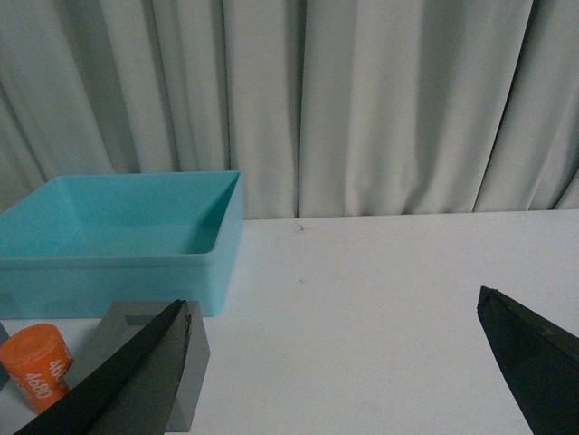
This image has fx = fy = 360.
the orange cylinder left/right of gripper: left
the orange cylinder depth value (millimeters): 319
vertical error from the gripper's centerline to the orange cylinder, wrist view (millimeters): down: 193
